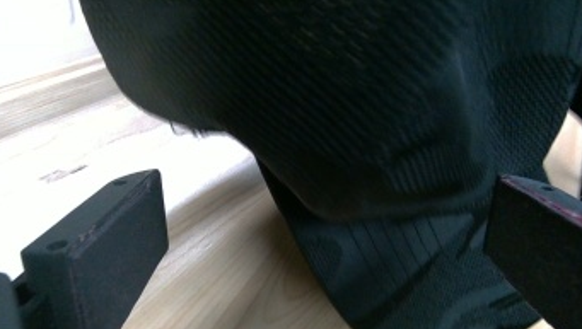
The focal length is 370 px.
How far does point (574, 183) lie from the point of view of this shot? Approx. 0.338 meters.
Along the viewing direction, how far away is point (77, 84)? Approx. 0.195 meters.
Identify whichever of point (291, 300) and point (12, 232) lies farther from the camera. Point (291, 300).
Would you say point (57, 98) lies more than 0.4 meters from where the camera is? No.
